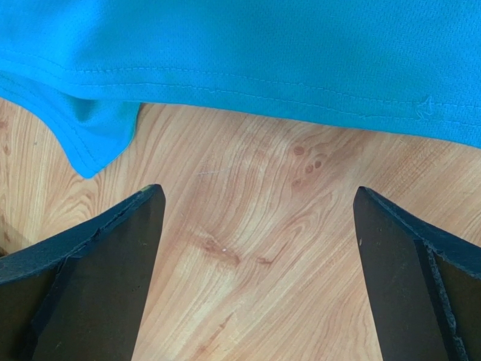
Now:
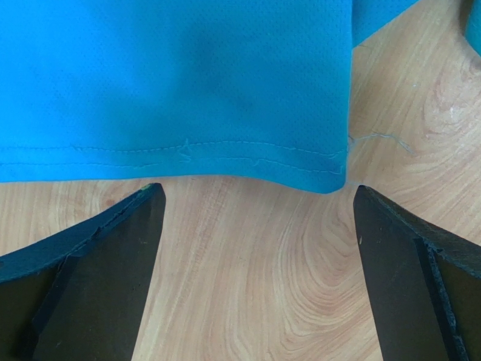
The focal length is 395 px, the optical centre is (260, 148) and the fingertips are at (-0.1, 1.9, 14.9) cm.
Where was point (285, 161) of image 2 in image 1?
out of view
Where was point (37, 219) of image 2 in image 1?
[212, 152]
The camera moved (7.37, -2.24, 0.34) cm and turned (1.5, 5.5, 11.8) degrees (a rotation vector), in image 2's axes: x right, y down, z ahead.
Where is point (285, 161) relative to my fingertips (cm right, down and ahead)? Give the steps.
Match in image 1: out of view, so can't triangulate
Estimated depth ≈ 14.3 cm
Right of the camera = (x − centre x) × depth ÷ focal length = (285 − 260) × 14.3 ÷ 395 = 0.9 cm
Down from the camera = (y − centre y) × depth ÷ focal length = (161 − 148) × 14.3 ÷ 395 = 0.5 cm
Offset = (right, down, depth) − fingertips = (0.9, 0.5, 14.3) − (-0.1, 1.9, 14.9) = (1.0, -1.4, -0.6) cm
Between the fingers? maybe
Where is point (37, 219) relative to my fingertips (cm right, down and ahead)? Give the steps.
Match in image 1: (212, 152)
Lens distortion: small
With the camera's turn undone = (212, 152) rotated by (-1.5, -5.5, -11.8) degrees = (176, 176)
Disparity in x = 176 − 37 = 139 px
Pixels from centre = 176 − 260 = -84 px
Depth = (focal length × move right − pixels from centre × move ahead) ÷ disparity = (395 × 7.37 − (-84) × 0.34) ÷ 139 = (2911.15 − (-28.56)) ÷ 139 = 2939.71 ÷ 139 = 21.1 cm
Right of the camera = (x − centre x) × depth ÷ focal length = (37 − 260) × 21.1 ÷ 395 = -11.9 cm
Down from the camera = (y − centre y) × depth ÷ focal length = (219 − 148) × 21.1 ÷ 395 = 3.8 cm
Offset = (right, down, depth) − fingertips = (-11.9, 3.8, 21.1) − (-0.1, 1.9, 14.9) = (-11.8, 1.9, 6.2) cm
Between the fingers? no
